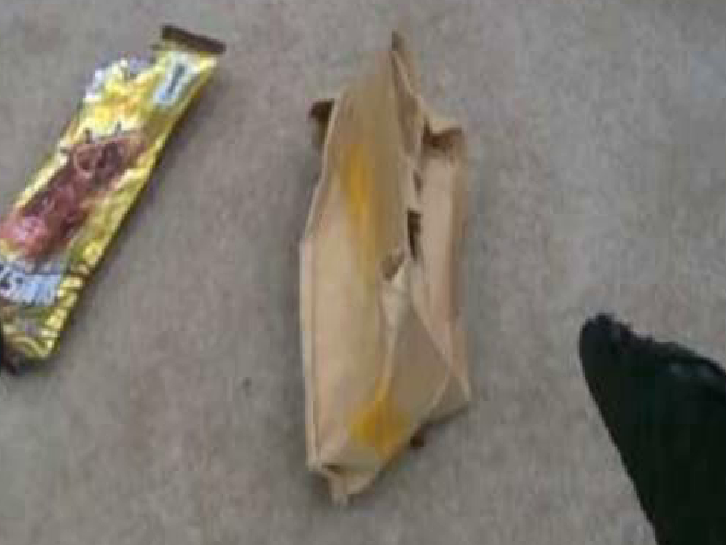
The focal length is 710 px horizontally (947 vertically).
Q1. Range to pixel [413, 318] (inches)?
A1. It's about 12.6 inches away.

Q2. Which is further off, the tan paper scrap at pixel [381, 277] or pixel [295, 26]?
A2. Probably pixel [295, 26].

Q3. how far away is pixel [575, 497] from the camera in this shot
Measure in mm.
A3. Around 349 millimeters.

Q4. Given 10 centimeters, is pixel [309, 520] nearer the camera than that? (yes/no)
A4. no

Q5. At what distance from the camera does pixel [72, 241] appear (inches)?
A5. Pixel [72, 241] sits about 15.3 inches away.

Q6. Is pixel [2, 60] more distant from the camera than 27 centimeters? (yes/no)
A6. yes

